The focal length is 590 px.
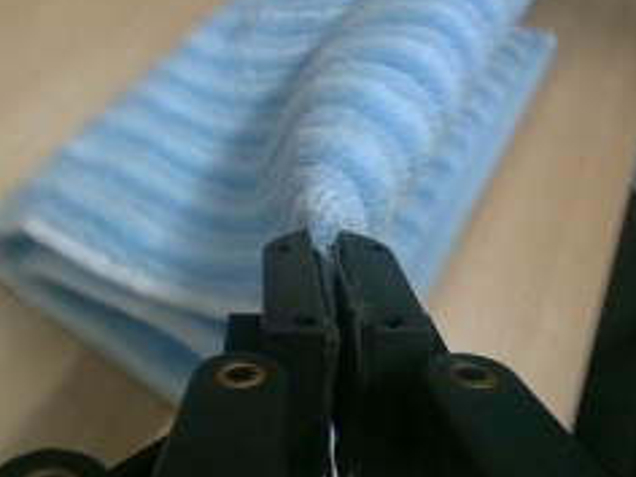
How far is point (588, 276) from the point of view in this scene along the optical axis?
261 millimetres

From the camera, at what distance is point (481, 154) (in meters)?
0.274

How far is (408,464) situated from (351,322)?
21 mm

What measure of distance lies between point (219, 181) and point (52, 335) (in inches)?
3.13

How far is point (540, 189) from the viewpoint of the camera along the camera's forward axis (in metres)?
0.277

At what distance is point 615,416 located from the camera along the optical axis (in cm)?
25.1

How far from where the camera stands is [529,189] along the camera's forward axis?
10.80 inches

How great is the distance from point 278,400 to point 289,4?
243 mm

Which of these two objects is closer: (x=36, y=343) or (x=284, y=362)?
(x=284, y=362)

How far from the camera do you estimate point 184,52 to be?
0.800 feet

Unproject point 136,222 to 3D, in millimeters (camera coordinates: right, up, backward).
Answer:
(-61, 5, -193)

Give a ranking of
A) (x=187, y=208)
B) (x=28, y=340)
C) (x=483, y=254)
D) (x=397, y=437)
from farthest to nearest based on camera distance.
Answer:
(x=483, y=254) → (x=187, y=208) → (x=28, y=340) → (x=397, y=437)

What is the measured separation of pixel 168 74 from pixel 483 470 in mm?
213

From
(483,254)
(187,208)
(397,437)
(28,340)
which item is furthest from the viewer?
(483,254)

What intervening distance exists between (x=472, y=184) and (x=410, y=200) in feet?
0.114

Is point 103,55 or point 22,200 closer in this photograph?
point 22,200

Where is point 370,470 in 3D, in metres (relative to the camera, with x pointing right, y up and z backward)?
(0.007, -0.033, -0.082)

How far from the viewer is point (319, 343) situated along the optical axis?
3.22 inches

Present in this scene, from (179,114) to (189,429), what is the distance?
7.21 inches

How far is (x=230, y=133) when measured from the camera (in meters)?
0.229

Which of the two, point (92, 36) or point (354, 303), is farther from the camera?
point (92, 36)

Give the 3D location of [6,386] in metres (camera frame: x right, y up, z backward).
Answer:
(-0.090, -0.043, -0.160)

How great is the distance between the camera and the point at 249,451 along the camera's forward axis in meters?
0.059
